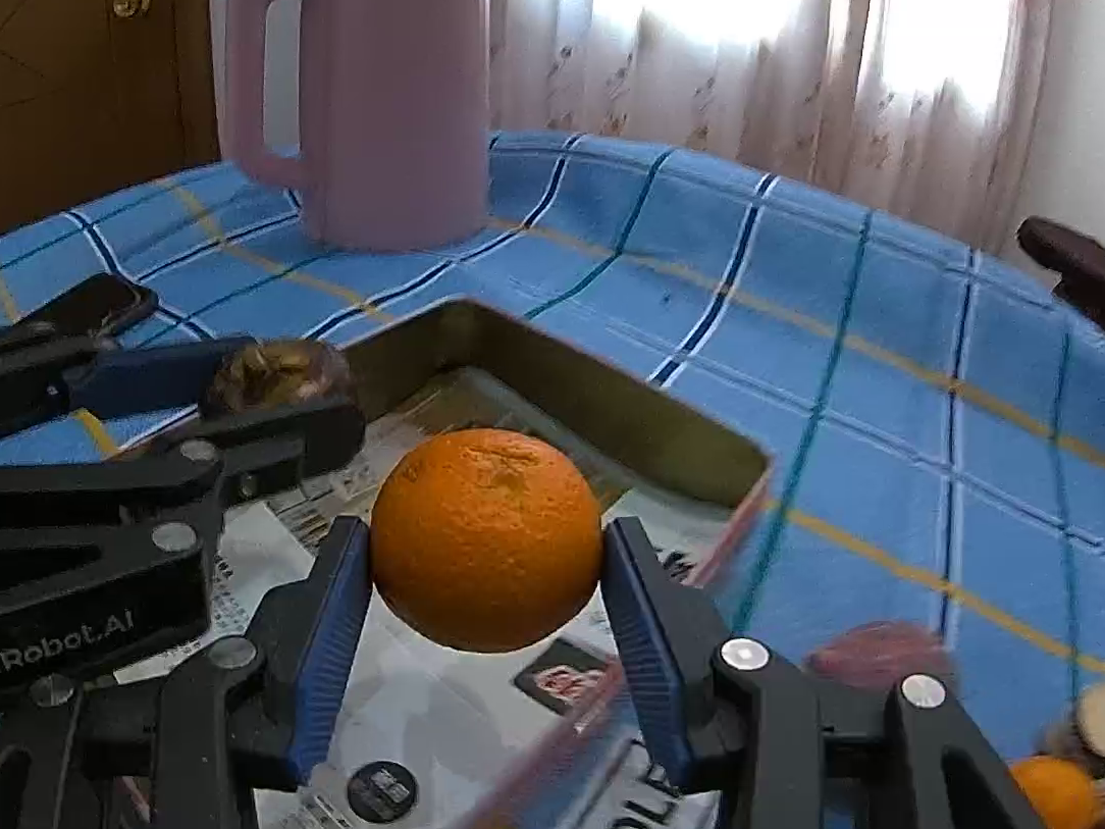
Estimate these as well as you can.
which way does the mangosteen at column 276, row 376 need to move to get to the orange at column 486, row 534? left or right? -> right
With the mangosteen at column 276, row 376 as the fixed target, is the orange at column 486, row 534 moved down or up in the image? -> up
Quick check: is the orange at column 486, row 534 more than 0.09 metres wide? (yes/no) -> no
